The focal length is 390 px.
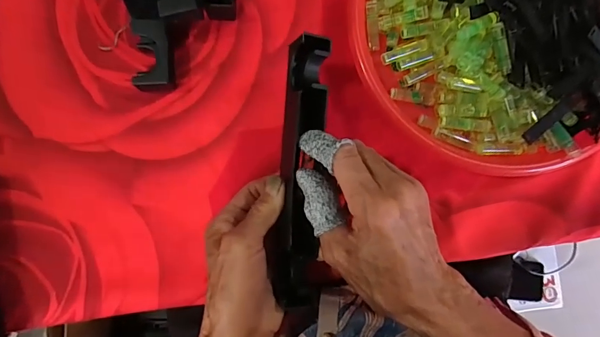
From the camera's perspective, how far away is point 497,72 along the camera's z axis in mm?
314

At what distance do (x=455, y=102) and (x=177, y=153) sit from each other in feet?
0.799

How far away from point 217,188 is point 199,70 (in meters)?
0.108

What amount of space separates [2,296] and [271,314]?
9.47 inches

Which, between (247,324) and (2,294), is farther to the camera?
(2,294)

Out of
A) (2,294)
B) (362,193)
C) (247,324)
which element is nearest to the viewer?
(362,193)

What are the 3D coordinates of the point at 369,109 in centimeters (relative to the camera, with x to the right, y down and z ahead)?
(6.1, -5.1, 33.5)

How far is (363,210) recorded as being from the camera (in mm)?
227

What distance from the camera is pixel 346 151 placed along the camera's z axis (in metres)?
0.243

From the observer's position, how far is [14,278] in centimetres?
33.5

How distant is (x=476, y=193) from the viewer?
1.101ft

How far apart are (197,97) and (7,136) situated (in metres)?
0.169

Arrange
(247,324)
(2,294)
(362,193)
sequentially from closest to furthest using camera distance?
(362,193) → (247,324) → (2,294)

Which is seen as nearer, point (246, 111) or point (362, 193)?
point (362, 193)

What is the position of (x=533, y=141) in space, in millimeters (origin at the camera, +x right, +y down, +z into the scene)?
(193, -22, 319)

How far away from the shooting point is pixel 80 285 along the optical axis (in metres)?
0.334

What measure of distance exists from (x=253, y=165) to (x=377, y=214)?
14.3 cm

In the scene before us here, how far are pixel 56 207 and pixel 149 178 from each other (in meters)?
0.084

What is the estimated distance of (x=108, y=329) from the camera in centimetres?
75.2

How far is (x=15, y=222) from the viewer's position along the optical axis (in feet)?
1.104

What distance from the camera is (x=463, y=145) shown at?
330 mm

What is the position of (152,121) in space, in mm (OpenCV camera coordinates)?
(-130, -41, 341)

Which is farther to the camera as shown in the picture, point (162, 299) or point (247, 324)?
point (162, 299)
